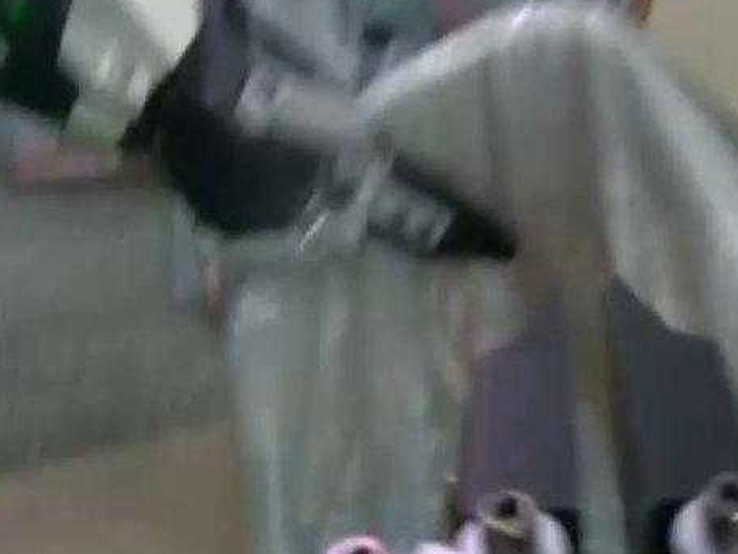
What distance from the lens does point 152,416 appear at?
2.035 feet

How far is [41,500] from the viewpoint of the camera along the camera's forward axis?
57.0 cm

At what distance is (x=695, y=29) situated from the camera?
0.532 meters

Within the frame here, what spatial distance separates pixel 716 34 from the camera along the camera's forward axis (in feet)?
1.689

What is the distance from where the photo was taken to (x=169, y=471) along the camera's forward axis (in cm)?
59.9

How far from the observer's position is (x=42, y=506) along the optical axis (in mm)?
566

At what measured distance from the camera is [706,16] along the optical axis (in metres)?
0.521
